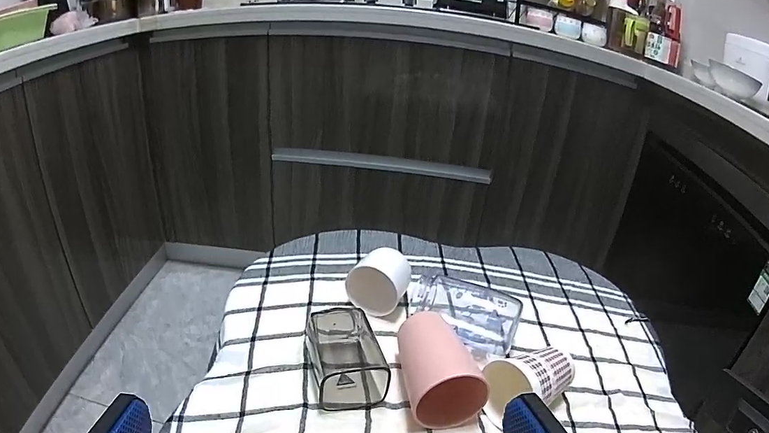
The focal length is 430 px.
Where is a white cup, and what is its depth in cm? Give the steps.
Pixel: (378, 280)
Endpoints: (359, 260), (401, 302)
Size in the image = sqrt((401 - 359)^2 + (302 - 260)^2) = 59 px
Real size ≈ 6.9 cm
Distance = focal length * real size / size in the image = 430 * 6.9 / 59 = 50.3 cm
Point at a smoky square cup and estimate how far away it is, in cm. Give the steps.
Pixel: (346, 360)
Endpoints: (334, 307), (358, 408)
Size in the image = sqrt((358 - 334)^2 + (408 - 307)^2) = 104 px
Real size ≈ 10.8 cm
Distance = focal length * real size / size in the image = 430 * 10.8 / 104 = 44.7 cm
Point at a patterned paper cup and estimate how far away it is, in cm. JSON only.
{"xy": [534, 374], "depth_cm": 35.8}
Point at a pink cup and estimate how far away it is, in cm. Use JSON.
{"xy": [440, 371], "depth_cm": 36.5}
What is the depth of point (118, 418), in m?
0.092
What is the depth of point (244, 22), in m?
0.934
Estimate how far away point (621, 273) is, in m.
0.982
